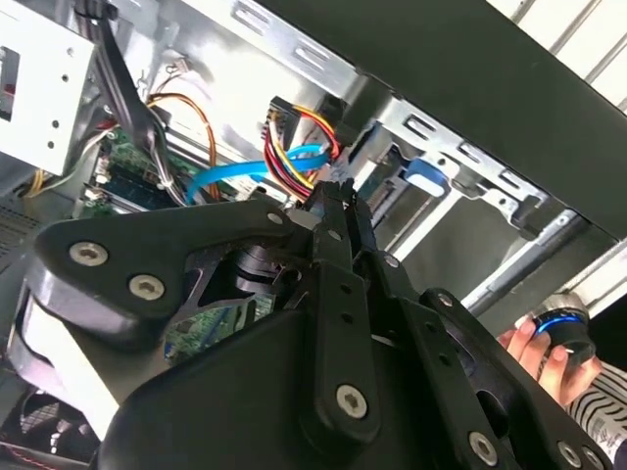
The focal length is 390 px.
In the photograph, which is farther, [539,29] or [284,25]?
[539,29]

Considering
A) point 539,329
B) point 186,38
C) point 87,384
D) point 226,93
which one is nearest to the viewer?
point 87,384

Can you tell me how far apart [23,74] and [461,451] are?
17.9 cm

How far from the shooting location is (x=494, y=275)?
18.6 cm

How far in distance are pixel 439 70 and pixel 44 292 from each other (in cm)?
12.4

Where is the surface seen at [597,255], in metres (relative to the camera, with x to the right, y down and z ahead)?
(0.125, 0.010, 0.168)

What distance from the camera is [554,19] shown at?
0.278m

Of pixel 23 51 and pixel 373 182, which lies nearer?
pixel 23 51

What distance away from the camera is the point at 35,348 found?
0.230 ft

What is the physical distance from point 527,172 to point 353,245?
73 millimetres

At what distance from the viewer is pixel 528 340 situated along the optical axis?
15.92 inches

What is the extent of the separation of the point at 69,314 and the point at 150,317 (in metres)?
0.014

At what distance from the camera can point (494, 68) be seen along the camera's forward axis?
12.7 cm

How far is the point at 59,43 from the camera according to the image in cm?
13.5

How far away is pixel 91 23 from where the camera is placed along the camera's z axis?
6.07 inches

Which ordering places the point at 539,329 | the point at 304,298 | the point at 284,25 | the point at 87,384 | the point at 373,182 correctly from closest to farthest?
the point at 87,384, the point at 304,298, the point at 284,25, the point at 373,182, the point at 539,329

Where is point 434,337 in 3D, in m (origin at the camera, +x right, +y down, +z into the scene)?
(0.029, 0.024, 0.090)

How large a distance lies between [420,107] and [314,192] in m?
0.049

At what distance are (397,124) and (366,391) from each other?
104mm

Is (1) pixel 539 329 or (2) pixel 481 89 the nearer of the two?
(2) pixel 481 89

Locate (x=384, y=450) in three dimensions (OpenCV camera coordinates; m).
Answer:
(0.012, 0.037, 0.065)

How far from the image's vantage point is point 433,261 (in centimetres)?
27.3

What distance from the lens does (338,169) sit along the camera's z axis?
21.8 centimetres
